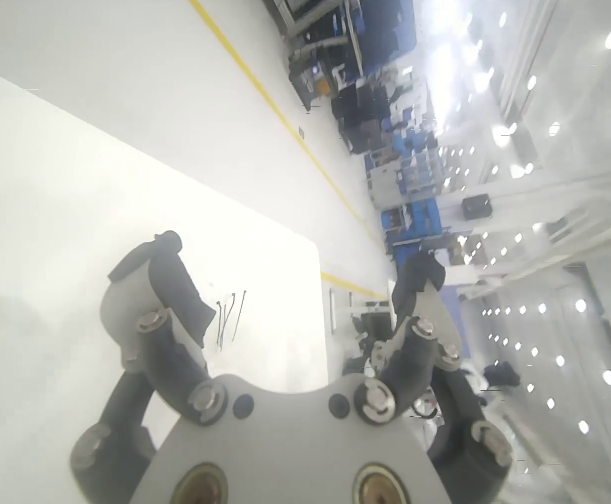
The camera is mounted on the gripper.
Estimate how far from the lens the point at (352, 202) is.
407.2 cm
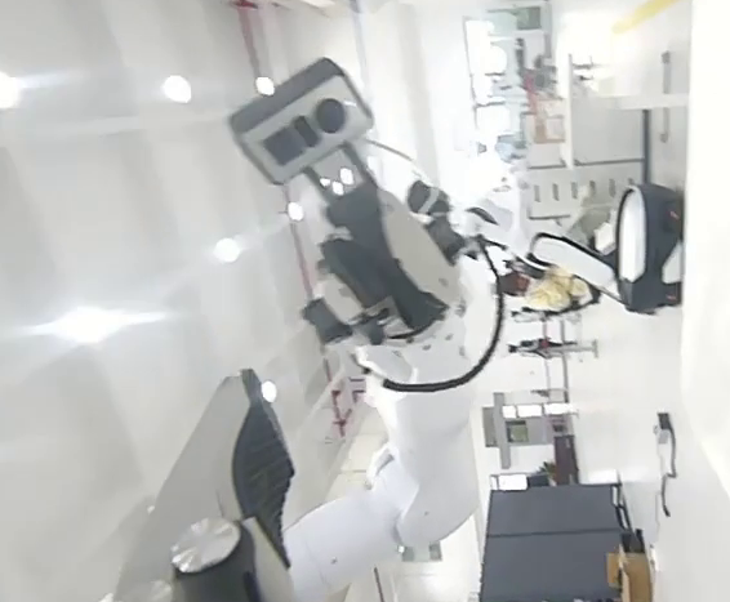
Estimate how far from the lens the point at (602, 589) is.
395.6 cm
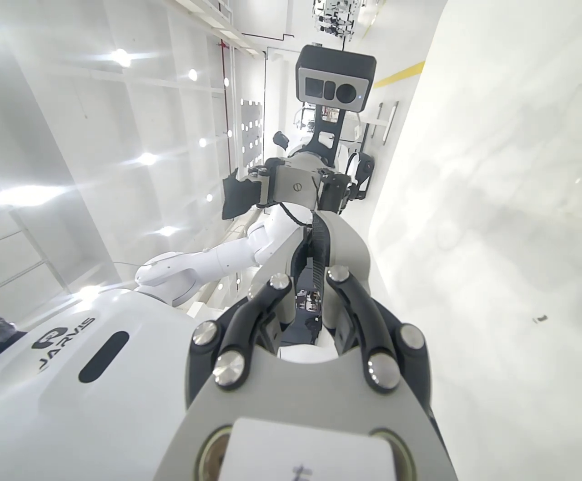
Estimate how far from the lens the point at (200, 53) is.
509.6 cm
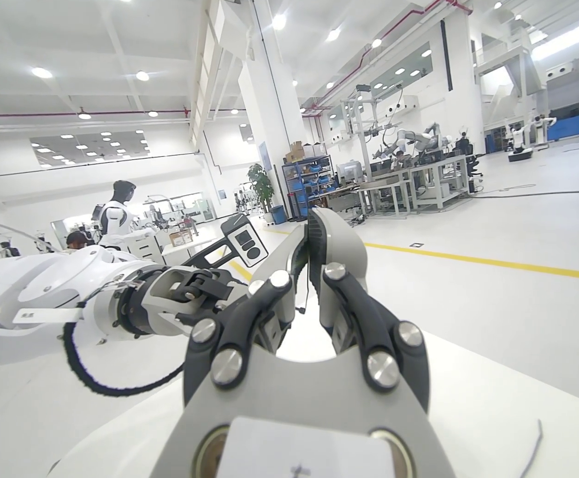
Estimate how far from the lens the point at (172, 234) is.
275.9 cm
